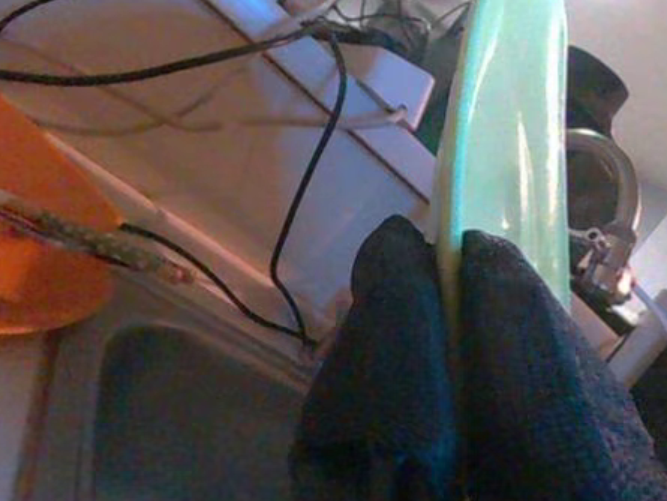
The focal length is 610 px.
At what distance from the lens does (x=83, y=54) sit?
46.7 centimetres

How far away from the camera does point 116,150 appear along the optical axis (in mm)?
517

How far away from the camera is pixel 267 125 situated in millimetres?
542

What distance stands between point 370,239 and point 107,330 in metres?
0.342

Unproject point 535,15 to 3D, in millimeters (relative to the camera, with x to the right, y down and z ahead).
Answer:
(55, -64, 158)

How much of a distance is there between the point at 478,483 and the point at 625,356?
2.000ft

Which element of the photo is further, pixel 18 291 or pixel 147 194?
pixel 147 194

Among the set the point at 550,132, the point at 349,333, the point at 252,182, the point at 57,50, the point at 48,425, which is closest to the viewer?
the point at 349,333

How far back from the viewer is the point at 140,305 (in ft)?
1.504

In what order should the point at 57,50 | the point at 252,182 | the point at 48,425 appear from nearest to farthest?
the point at 48,425 → the point at 57,50 → the point at 252,182

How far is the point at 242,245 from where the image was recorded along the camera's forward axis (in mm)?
585

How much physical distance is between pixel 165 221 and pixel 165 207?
0.040 feet

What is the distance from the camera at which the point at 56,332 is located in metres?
0.351

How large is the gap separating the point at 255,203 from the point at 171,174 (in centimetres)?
7.9

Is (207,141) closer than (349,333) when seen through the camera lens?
No

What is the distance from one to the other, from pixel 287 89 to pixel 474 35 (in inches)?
16.91

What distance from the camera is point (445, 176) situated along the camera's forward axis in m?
0.095

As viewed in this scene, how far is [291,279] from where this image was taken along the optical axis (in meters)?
0.606

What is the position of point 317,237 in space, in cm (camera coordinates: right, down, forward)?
(-1.6, -1.2, 59.9)

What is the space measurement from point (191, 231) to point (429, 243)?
496 mm

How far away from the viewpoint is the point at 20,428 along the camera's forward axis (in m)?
0.275

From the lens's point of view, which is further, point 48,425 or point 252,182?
point 252,182

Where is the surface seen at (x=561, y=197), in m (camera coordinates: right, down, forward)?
(0.070, -0.016, 0.180)
